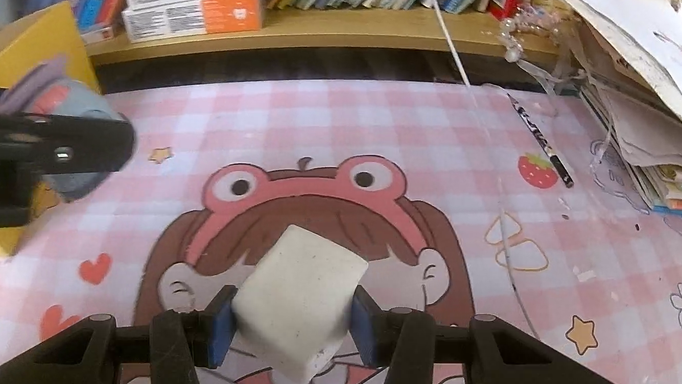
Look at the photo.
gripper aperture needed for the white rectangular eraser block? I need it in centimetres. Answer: 3.8 centimetres or so.
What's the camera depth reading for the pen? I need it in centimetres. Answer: Somewhere near 30.9 centimetres.
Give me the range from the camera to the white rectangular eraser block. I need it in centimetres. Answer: Roughly 12.1 centimetres.
